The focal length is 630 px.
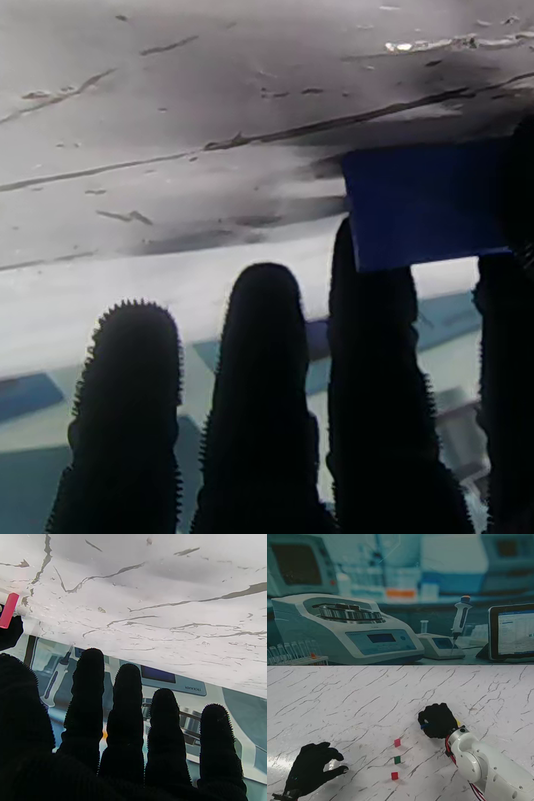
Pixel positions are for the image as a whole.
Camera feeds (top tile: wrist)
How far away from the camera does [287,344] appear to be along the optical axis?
0.417 ft

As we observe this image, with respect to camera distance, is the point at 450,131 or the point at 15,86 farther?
the point at 450,131

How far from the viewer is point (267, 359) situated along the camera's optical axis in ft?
0.41

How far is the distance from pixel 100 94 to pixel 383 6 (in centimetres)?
3.2

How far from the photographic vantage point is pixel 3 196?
0.10 meters

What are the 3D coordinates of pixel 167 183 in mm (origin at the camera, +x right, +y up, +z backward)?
(-14, 13, -104)

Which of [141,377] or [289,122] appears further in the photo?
[141,377]

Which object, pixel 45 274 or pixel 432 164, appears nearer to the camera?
pixel 432 164

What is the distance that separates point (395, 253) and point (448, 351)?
54.3cm

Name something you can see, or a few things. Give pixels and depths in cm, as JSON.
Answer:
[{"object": "small blue rectangular domino", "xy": [423, 201], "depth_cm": 10.1}]

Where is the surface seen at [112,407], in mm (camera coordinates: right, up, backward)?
(-27, -26, -132)

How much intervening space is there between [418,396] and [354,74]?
65mm

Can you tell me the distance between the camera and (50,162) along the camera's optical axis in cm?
9.0

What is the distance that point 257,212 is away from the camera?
128mm

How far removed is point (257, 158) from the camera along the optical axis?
0.10m

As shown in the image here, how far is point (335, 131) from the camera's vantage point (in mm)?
92

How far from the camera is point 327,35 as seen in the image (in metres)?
0.07
